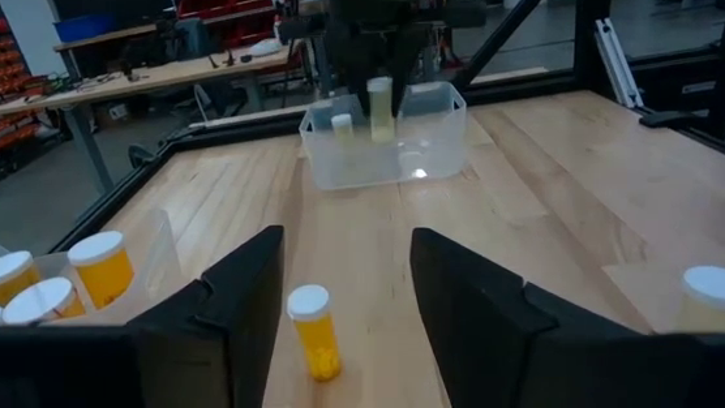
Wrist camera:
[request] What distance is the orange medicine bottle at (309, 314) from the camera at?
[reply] 0.255m.
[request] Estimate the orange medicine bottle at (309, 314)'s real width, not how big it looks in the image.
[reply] 0.021m.
